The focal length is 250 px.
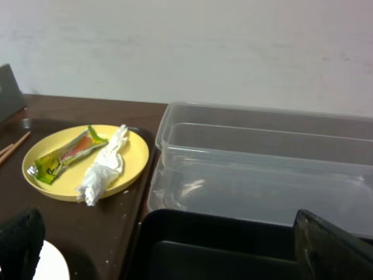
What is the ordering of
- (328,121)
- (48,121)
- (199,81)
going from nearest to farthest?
1. (328,121)
2. (48,121)
3. (199,81)

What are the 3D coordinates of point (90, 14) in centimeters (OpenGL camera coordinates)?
(-20.4, 26.7, -51.6)

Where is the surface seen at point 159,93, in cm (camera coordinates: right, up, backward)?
(-6.6, 11.2, -59.6)

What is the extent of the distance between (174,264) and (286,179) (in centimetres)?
21.2

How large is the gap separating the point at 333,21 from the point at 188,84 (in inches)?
12.11

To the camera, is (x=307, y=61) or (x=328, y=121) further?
(x=307, y=61)

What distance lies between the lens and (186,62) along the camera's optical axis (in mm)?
560

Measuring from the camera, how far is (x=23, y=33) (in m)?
0.535

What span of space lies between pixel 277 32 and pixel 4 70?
56.5cm

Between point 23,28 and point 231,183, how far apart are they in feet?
1.828

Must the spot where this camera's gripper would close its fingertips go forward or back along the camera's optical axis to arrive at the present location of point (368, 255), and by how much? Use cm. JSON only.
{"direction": "back", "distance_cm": 2.8}

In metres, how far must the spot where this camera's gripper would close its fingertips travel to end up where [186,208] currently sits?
0.226

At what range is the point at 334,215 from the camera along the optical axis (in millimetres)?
328

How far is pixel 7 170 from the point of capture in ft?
1.157

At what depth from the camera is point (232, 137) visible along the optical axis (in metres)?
0.383

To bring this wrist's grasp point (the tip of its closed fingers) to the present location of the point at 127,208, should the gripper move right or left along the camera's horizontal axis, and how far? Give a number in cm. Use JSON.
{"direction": "left", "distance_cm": 6.6}

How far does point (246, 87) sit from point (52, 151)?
422 millimetres

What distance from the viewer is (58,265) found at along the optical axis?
0.680 ft

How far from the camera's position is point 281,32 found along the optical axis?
0.523 meters

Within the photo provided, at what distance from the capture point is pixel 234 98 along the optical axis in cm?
59.7

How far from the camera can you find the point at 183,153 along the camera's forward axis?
0.267 m

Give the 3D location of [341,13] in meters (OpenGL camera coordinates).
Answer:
(0.294, 0.241, -0.503)

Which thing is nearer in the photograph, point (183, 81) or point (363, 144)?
point (363, 144)

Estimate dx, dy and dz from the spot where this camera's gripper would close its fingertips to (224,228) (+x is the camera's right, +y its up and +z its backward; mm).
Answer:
(47, -56, -167)

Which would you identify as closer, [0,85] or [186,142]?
[186,142]

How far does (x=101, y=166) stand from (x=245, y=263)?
215mm

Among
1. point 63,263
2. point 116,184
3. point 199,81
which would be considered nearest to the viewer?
point 63,263
